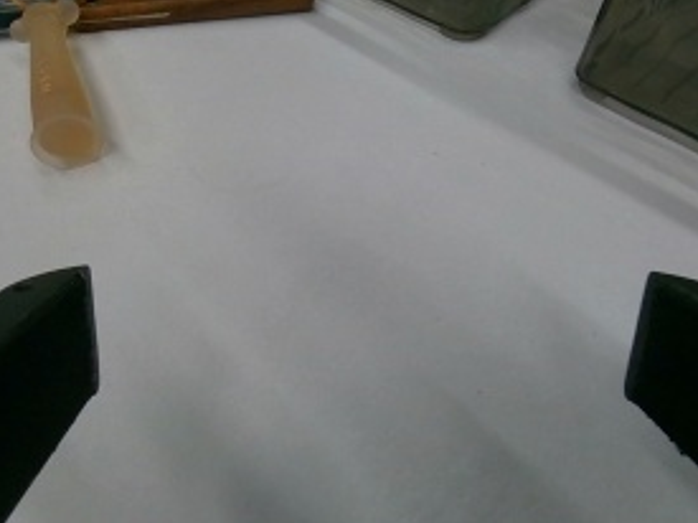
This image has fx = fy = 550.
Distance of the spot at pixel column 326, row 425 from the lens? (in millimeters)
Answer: 125
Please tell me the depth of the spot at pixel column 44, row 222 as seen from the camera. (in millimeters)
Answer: 157
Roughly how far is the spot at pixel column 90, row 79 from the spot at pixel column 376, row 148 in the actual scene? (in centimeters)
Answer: 11.2
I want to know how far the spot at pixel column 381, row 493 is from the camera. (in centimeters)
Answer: 11.7
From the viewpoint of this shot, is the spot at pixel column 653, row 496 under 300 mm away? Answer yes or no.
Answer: Yes
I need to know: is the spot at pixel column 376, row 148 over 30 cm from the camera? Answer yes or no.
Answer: No
